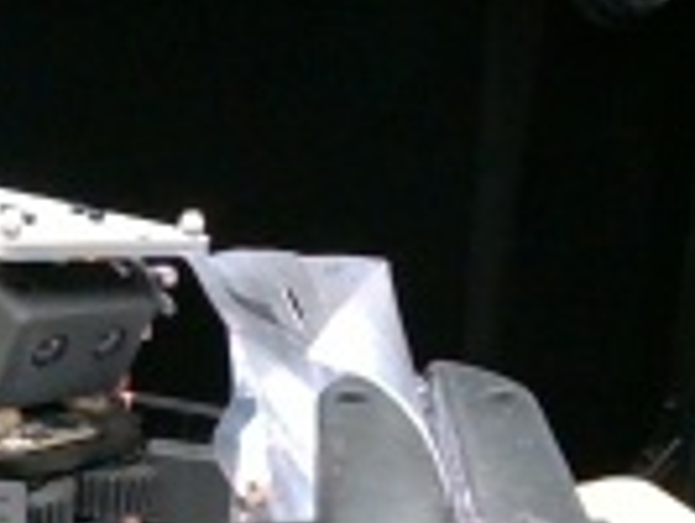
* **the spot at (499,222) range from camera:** 1522 millimeters
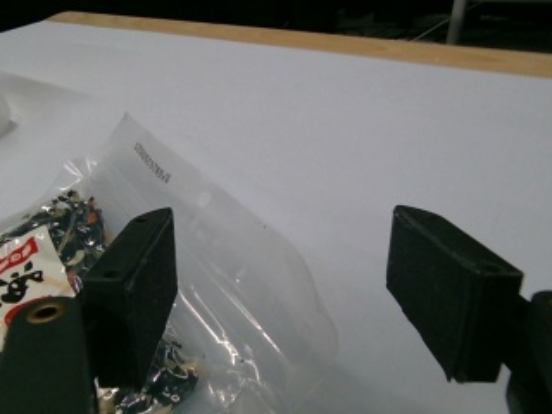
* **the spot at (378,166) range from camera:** 204 millimeters
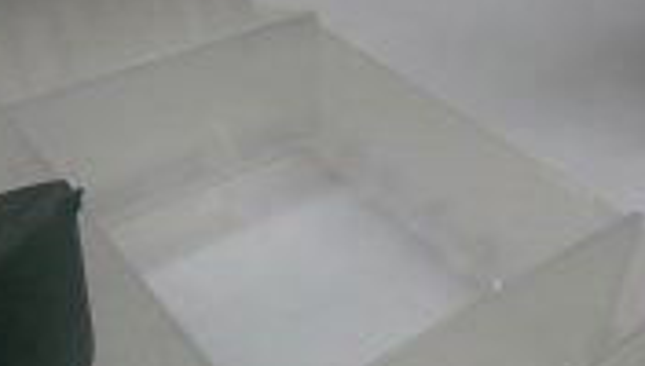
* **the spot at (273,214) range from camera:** 308 millimeters
